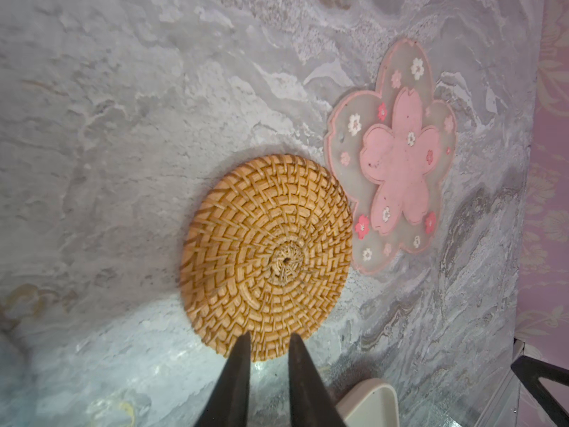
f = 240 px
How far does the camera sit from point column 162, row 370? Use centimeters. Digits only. 10.8
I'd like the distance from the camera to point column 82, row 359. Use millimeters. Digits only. 90
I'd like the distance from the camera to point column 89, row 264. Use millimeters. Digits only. 86
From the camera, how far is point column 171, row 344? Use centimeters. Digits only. 10.9
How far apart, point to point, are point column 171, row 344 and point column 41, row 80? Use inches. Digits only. 4.2
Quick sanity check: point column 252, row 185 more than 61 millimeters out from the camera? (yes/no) Yes.
